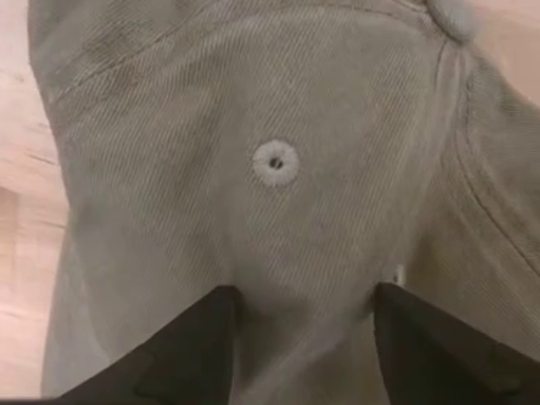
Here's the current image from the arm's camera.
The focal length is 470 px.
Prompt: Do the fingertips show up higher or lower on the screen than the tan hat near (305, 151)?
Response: lower

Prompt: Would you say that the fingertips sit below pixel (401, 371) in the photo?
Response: nope

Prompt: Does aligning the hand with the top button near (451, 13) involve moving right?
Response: yep

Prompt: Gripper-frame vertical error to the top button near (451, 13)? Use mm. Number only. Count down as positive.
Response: -65

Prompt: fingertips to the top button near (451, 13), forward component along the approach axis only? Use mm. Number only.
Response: 33

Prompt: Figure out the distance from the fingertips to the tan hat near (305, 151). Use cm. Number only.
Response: 3.6

